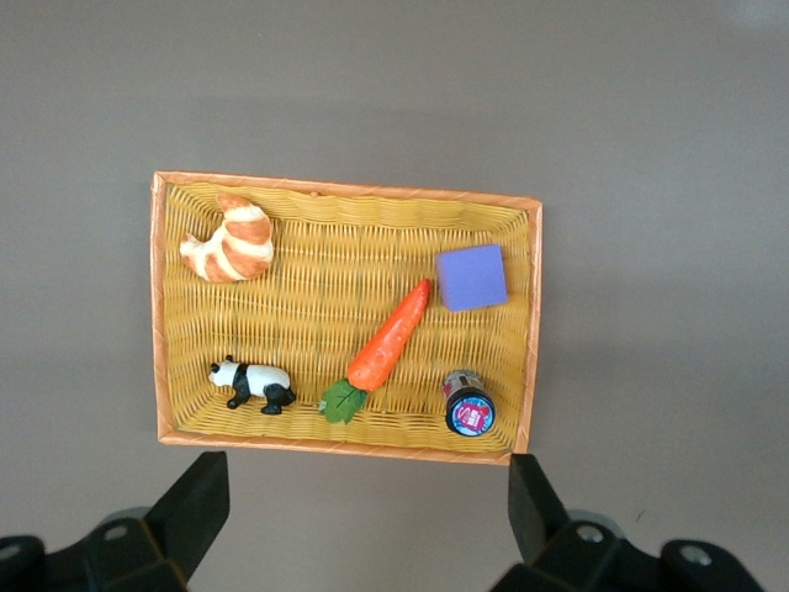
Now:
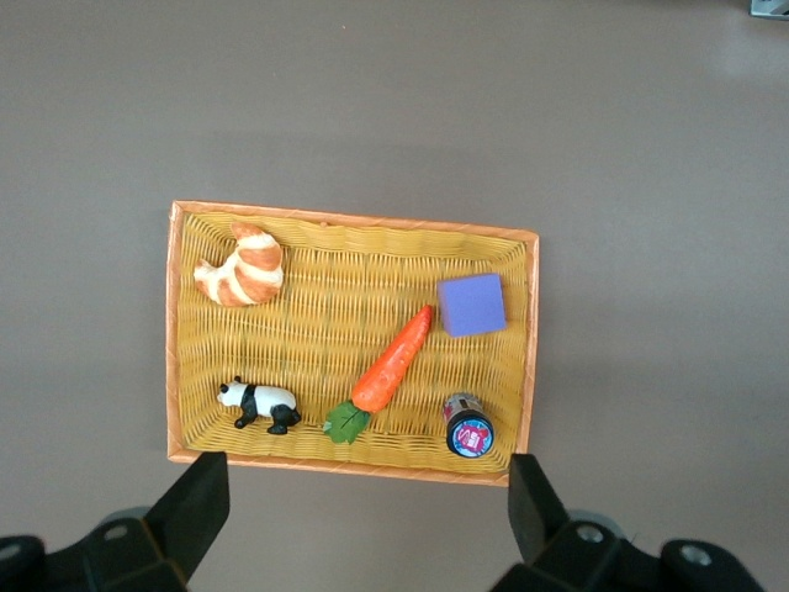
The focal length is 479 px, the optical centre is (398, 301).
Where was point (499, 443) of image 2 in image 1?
[501, 421]
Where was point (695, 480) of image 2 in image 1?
[704, 456]
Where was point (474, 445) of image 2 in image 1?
[474, 424]
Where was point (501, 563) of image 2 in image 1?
[503, 541]
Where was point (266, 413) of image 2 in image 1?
[260, 393]
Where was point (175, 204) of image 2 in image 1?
[157, 175]
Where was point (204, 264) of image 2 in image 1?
[190, 239]
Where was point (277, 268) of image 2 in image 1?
[267, 241]
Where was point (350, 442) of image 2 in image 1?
[347, 421]
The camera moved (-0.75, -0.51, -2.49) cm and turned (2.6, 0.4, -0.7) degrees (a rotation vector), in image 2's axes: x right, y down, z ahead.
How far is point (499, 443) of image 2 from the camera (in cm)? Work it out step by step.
In image 1: (501, 421)
Lens distortion: small
Without the rotation = (501, 421) rotated by (-2.6, -0.4, 0.7) degrees = (497, 445)
Parallax in x = 497 - 499 = -2 px, too small to triangulate
Depth ≈ 55.3 cm
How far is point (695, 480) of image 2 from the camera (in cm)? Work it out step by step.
In image 1: (704, 456)
Lens distortion: small
Without the rotation = (704, 456) rotated by (-2.6, -0.4, 0.7) degrees = (702, 483)
Parallax in x = 702 - 695 = 7 px, too small to triangulate
Depth ≈ 59.8 cm
